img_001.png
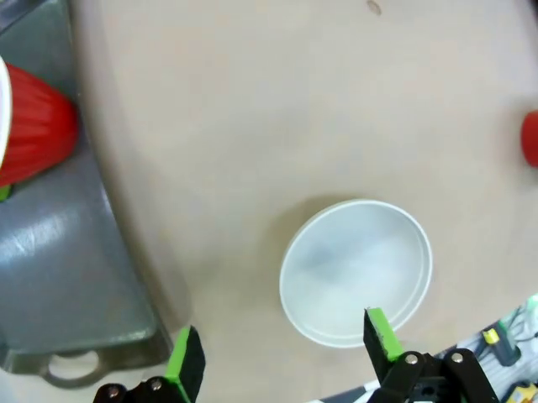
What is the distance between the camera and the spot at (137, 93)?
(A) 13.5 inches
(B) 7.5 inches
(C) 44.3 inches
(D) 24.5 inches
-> B
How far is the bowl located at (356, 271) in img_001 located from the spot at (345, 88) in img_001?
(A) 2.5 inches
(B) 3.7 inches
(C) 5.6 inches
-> C
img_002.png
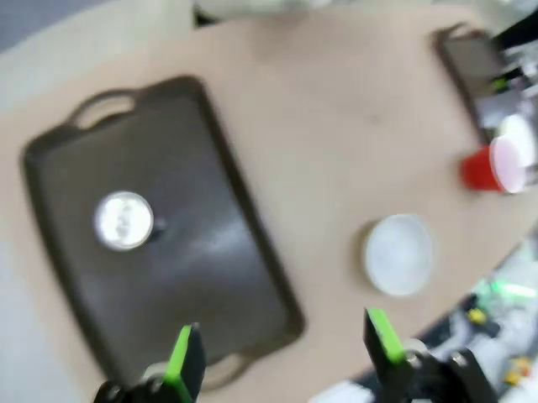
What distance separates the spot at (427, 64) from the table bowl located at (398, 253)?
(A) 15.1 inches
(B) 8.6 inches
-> A
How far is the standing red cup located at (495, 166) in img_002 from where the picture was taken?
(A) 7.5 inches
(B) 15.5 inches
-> B
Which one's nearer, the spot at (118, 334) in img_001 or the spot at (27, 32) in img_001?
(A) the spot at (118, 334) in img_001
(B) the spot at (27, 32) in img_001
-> B
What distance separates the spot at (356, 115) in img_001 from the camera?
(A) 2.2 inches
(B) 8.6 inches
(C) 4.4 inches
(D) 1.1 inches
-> B
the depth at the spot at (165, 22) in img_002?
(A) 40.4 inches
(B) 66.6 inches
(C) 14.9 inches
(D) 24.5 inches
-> A
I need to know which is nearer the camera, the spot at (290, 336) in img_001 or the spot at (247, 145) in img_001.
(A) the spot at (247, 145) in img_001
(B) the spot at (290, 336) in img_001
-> A
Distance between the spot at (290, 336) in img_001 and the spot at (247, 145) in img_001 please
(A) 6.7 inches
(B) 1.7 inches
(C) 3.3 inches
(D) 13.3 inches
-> A
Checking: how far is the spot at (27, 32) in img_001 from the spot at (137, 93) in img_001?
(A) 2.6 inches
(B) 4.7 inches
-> B
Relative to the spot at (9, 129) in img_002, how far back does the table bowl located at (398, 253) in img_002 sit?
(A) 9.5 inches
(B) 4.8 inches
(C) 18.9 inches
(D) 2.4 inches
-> B
